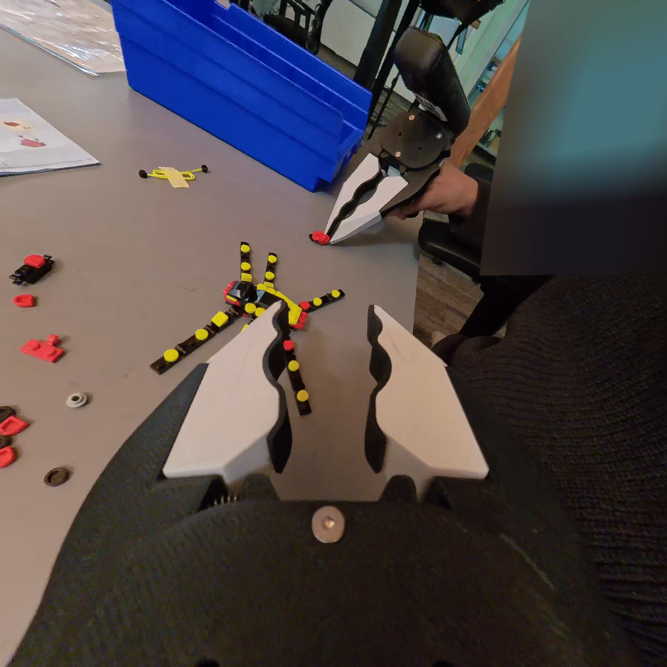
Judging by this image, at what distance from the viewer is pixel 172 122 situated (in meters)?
0.35

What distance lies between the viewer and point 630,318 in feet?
0.59

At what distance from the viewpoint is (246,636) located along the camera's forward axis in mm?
39

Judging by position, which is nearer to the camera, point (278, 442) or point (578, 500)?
point (278, 442)

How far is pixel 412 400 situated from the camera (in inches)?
3.15

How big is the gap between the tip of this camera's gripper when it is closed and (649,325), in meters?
0.19

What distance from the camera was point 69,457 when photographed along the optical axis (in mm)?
136

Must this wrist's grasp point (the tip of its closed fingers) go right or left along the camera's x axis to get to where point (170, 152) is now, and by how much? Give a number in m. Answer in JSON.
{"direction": "left", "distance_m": 0.183}

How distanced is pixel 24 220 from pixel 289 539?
283 mm

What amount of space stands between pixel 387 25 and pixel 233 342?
165.5cm

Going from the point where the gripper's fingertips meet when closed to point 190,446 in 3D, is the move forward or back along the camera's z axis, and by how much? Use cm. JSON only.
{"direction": "back", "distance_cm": 8.5}

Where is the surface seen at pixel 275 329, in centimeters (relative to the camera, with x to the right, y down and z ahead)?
(-2.3, -0.2, 11.1)

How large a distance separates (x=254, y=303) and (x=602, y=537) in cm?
24.4

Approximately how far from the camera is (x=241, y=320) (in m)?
0.22

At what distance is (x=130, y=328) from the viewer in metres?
0.18

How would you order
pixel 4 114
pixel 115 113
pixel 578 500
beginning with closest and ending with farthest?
pixel 578 500 < pixel 4 114 < pixel 115 113

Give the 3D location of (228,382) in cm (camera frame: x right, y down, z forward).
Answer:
(-3.2, 1.5, 8.6)

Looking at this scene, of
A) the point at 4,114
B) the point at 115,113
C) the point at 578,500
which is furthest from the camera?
the point at 115,113

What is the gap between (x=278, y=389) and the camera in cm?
8.4

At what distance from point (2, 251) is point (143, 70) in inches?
12.27

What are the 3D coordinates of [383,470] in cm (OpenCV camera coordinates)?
(1.4, 3.8, 7.7)

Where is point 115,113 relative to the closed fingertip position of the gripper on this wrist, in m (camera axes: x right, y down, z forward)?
(-0.245, -0.233, 0.162)

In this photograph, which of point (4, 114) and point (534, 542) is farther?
point (4, 114)

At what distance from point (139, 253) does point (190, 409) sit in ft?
0.66

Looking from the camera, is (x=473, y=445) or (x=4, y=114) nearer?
(x=473, y=445)

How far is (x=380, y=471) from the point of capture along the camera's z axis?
83 mm

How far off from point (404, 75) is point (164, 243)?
247mm
